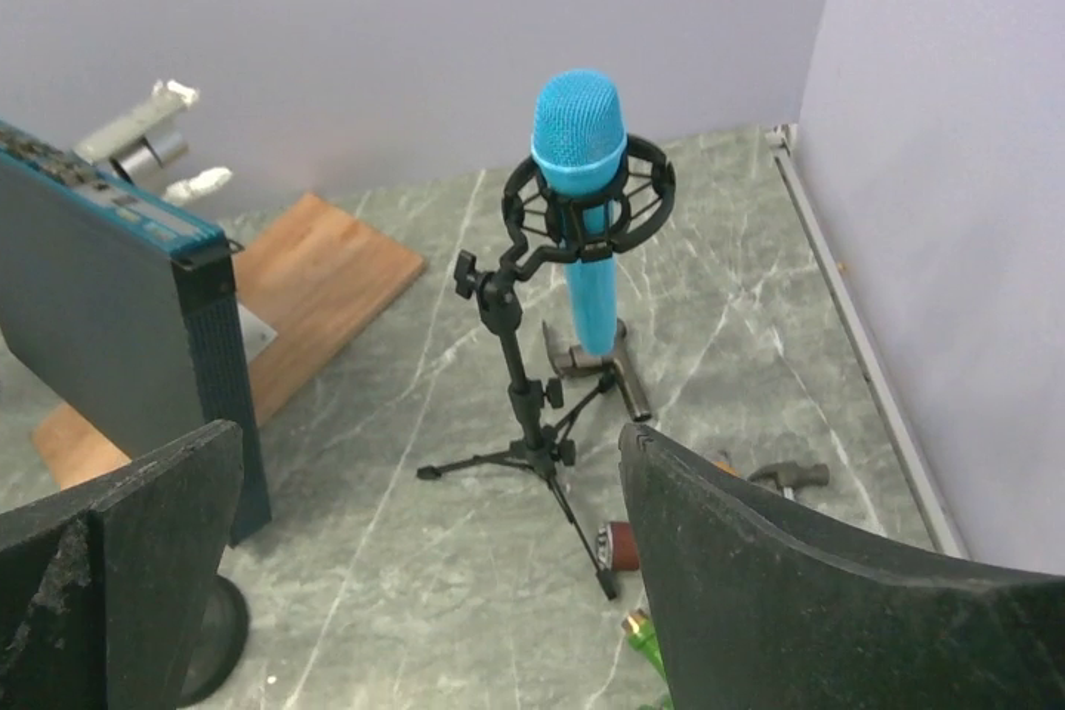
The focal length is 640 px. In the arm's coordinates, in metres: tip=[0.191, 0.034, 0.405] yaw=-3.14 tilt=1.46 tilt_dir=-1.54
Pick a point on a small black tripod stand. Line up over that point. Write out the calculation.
Small black tripod stand: pixel (530, 400)
Where the gripper would land: (575, 670)
Offset right in the image ~ -0.002 m
Offset up in the image ~ 0.148 m
Image right, in the arm's axes = (cos(yaw), sin(yaw)) = (cos(-3.14), sin(-3.14)) = (-1.000, -0.002)
Image up, in the arm's axes = (-sin(yaw), cos(yaw)) = (0.002, -1.000)
Move = offset right * image right + offset up * image up = -0.002 * (-1.000, -0.002) + 0.148 * (0.002, -1.000) = (0.002, -0.148) m
Goal = tip + move = (0.191, 0.034) + (0.002, -0.148) = (0.193, -0.114) m
Distance to move = sqrt(0.002**2 + (-0.148)**2) = 0.148 m
Lined up before moving (within 0.02 m)? 0.148 >= 0.02, so no
